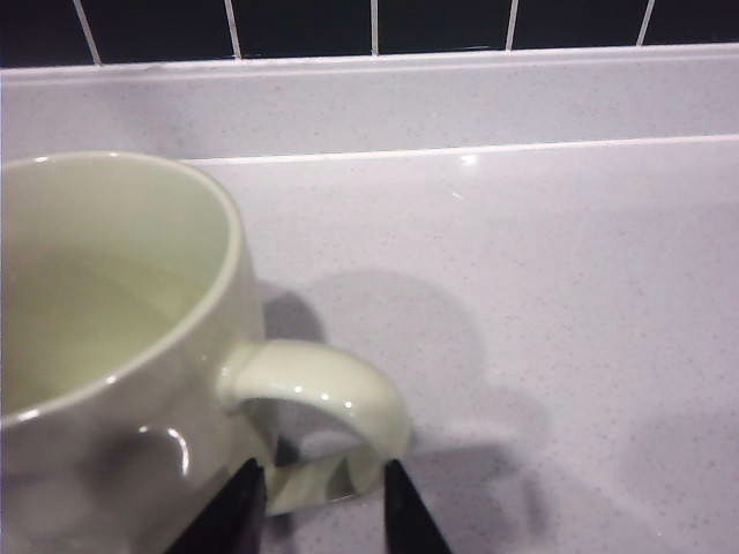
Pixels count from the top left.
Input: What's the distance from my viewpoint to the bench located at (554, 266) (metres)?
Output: 0.247 metres.
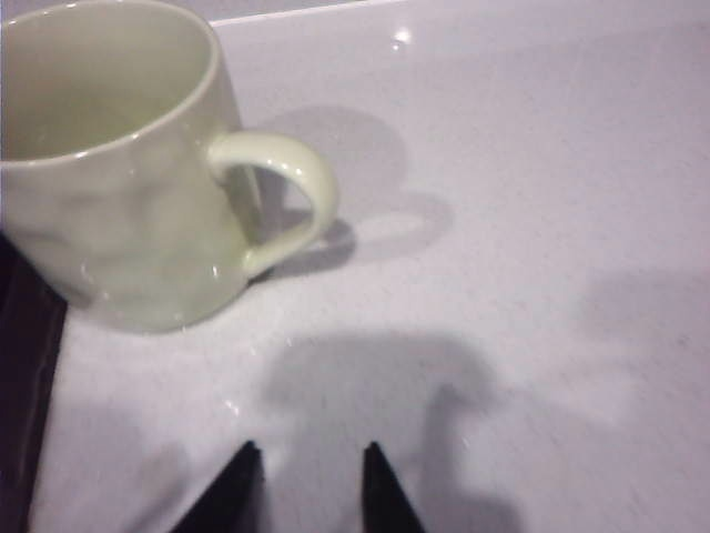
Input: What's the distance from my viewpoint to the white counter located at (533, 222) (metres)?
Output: 0.229 metres.
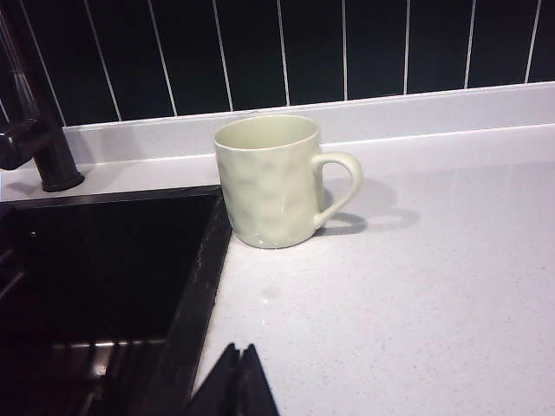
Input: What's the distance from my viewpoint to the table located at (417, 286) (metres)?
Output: 0.275 metres.
